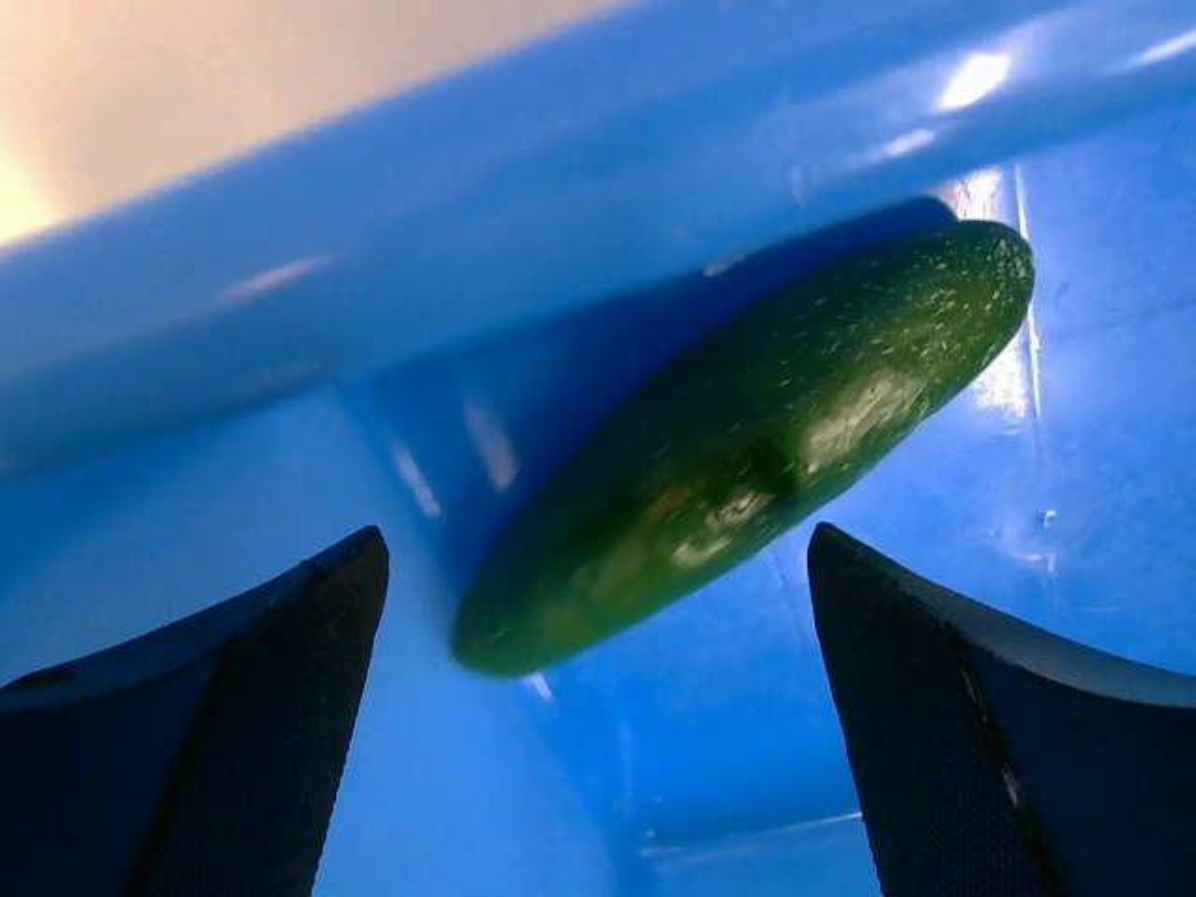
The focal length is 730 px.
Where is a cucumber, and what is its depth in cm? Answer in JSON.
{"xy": [748, 449], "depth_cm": 14.7}
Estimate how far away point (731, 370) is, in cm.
15.1
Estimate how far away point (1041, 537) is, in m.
0.202
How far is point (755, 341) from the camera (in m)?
0.151
